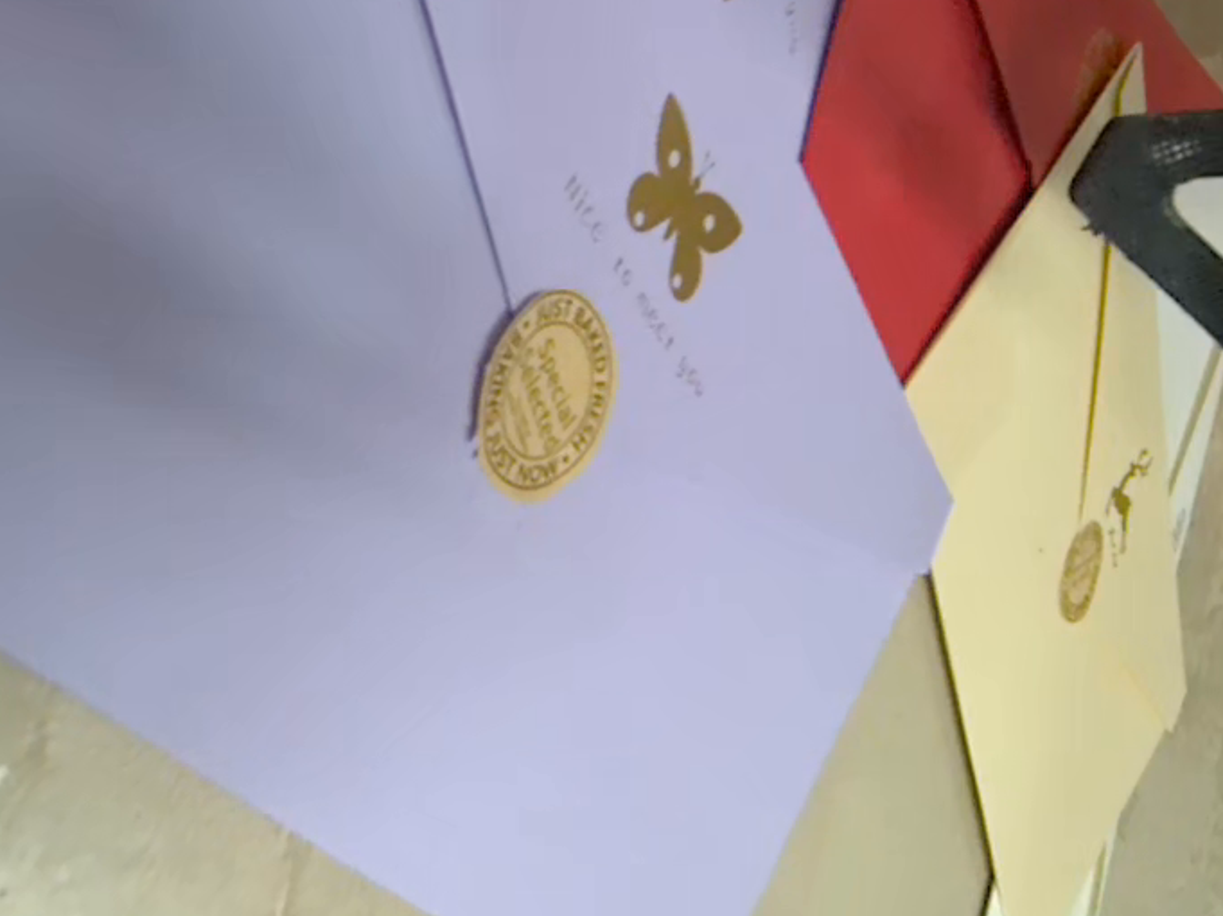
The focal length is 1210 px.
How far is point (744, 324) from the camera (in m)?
0.179
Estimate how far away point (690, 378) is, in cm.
17.2
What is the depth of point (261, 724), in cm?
12.9
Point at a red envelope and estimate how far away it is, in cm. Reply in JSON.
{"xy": [988, 11], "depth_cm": 21.5}
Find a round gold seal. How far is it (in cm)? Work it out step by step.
Location: (545, 378)
Edge pixels: (517, 497), (572, 291)
Span in pixels = sqrt((572 - 517)**2 + (497 - 291)**2) = 213 px
True span ~ 2.5 cm
Distance = focal length * true span / span in pixels = 1210 * 2.5 / 213 = 14.2 cm
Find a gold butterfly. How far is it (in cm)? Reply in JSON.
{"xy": [665, 205], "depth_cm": 16.1}
